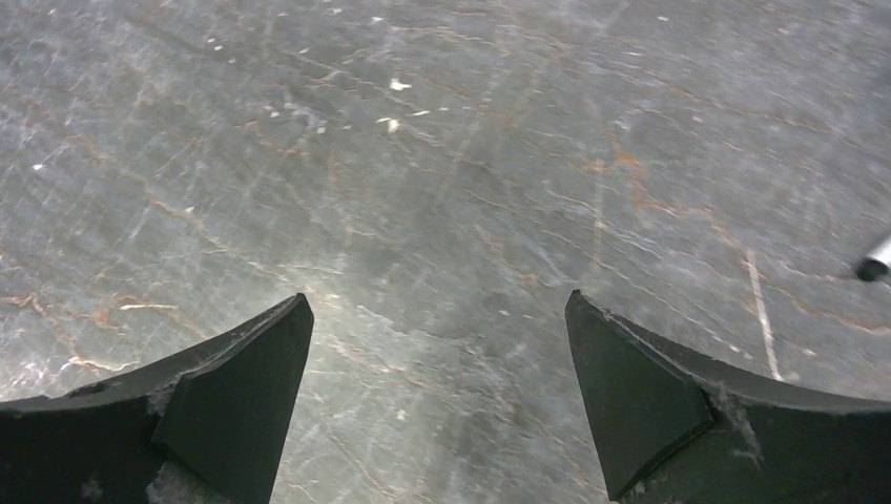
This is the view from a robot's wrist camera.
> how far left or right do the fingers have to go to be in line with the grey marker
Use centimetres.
21.1 right
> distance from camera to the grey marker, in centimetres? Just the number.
21.9
